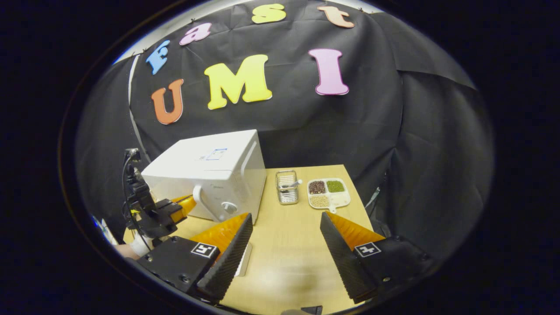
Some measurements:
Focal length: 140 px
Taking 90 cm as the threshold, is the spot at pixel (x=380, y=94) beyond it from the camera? no
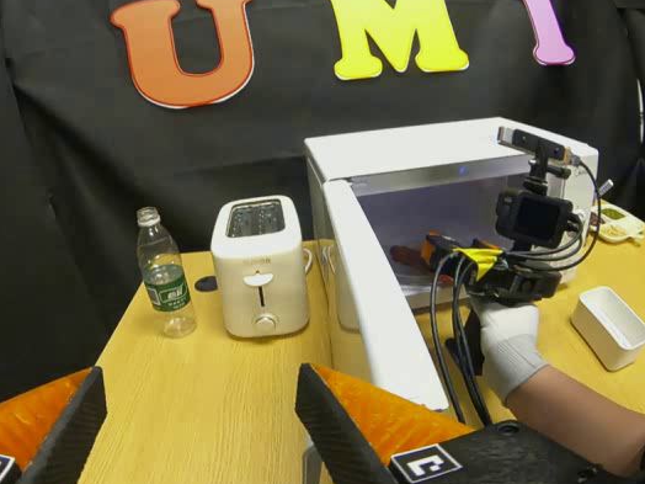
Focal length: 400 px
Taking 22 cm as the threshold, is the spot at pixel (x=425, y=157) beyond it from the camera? yes
